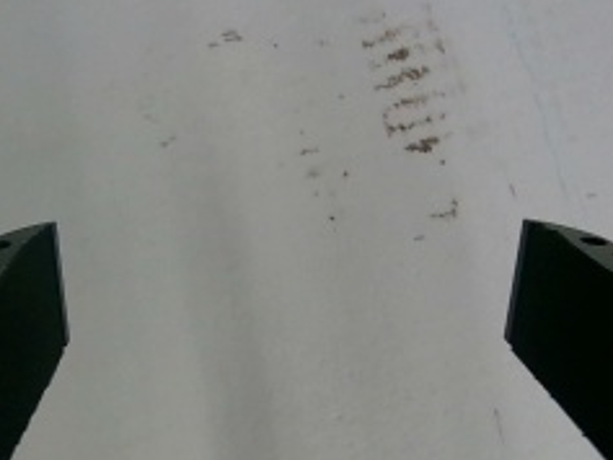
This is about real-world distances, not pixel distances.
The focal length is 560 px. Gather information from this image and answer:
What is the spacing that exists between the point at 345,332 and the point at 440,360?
0.04 meters

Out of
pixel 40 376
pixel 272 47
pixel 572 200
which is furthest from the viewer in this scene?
pixel 572 200

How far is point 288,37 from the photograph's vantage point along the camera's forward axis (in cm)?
26.7

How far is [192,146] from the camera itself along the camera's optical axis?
0.25m

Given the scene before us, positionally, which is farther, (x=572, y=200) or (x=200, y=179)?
(x=572, y=200)

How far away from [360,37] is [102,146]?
133 mm

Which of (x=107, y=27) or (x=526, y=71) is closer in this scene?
(x=107, y=27)

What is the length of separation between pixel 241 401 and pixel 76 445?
0.239 ft

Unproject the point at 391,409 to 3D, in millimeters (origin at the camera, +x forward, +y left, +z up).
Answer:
(258, -36, -79)

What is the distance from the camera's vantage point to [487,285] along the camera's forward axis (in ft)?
0.89

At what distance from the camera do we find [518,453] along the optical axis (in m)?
0.27

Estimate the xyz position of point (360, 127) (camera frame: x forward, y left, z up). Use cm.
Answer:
(26.9, -2.4, 4.8)

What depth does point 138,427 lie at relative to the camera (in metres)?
0.23

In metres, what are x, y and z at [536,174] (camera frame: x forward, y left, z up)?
(0.284, -0.108, 0.027)

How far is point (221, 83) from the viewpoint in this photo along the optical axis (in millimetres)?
258

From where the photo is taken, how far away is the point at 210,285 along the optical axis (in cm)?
24.8

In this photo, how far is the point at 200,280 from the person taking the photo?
0.25m

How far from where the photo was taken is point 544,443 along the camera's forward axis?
0.27 m

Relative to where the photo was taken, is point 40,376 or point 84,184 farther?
point 84,184

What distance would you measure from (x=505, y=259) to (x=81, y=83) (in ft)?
0.70

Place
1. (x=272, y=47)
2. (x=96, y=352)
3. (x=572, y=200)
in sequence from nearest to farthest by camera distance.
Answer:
(x=96, y=352) → (x=272, y=47) → (x=572, y=200)

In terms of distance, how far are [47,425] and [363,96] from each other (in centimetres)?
20.4

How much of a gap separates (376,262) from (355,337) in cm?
3.5
